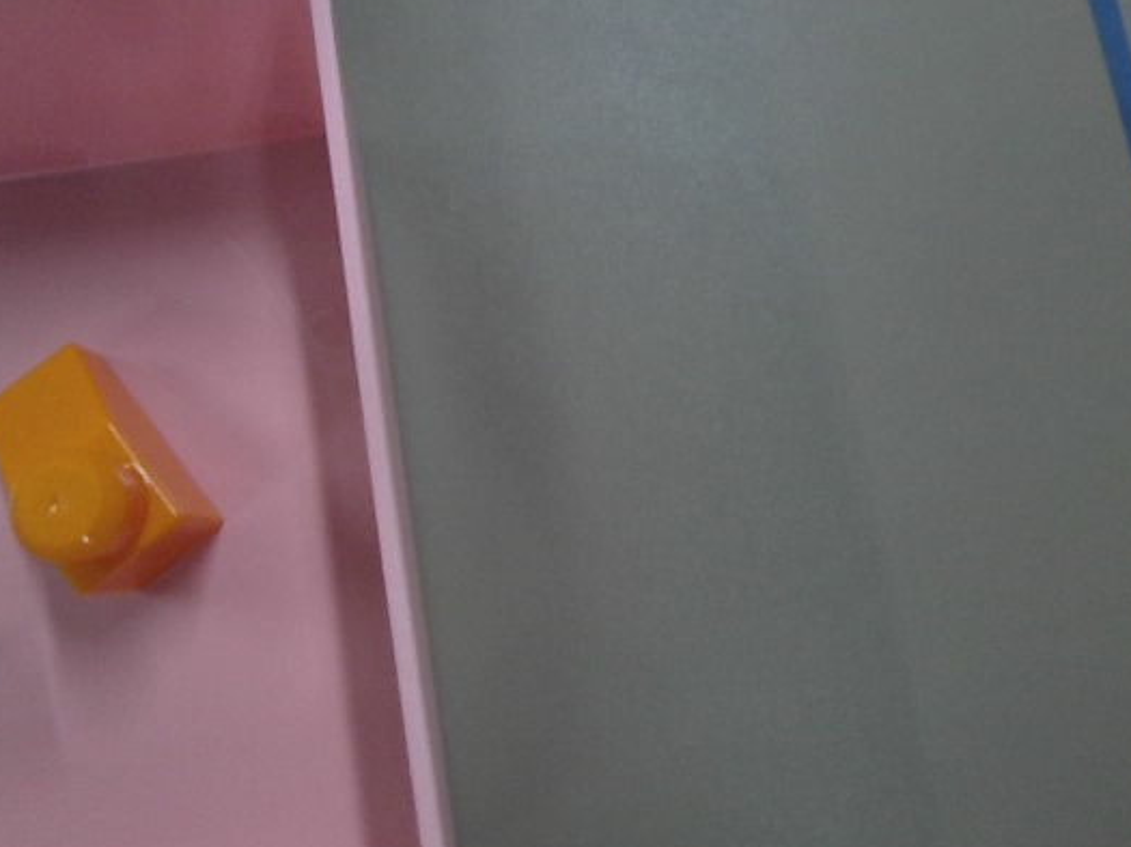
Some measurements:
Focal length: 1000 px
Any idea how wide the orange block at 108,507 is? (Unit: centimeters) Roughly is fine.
7cm

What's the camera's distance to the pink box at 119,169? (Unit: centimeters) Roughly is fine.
31cm

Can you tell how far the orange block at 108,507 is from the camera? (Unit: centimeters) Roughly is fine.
23cm

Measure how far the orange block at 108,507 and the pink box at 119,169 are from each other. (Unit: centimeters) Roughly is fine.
12cm

